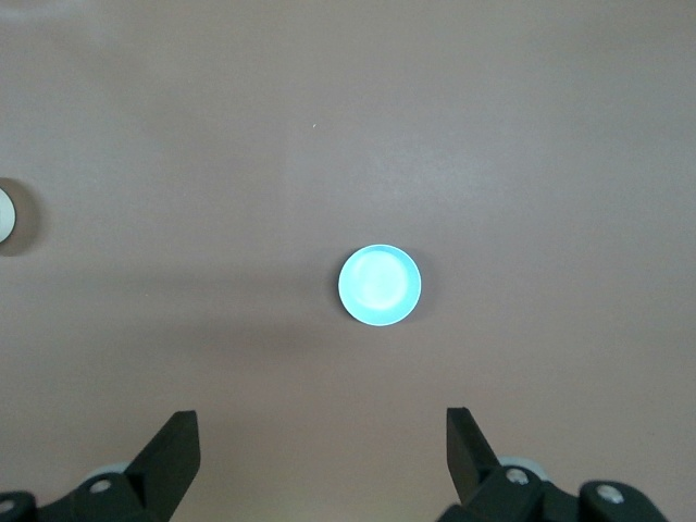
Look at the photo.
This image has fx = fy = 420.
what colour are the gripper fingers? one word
Black
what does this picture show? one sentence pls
A light-blue round dish on a plain greyish-beige surface, with a pale round object partly visible at the left and two dark gripper fingers at the bottom.
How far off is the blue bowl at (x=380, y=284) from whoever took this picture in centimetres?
The blue bowl at (x=380, y=284) is at a depth of 65.4 centimeters.
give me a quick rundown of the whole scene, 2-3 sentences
A small round light-blue dish sits near the middle of a plain greyish-beige surface. Another pale round object is cut off at the left edge. Two black gripper fingers reach in from the bottom corners.
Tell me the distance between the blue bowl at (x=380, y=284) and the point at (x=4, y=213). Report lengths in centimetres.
The vector from the blue bowl at (x=380, y=284) to the point at (x=4, y=213) has a length of 57.6 centimeters.
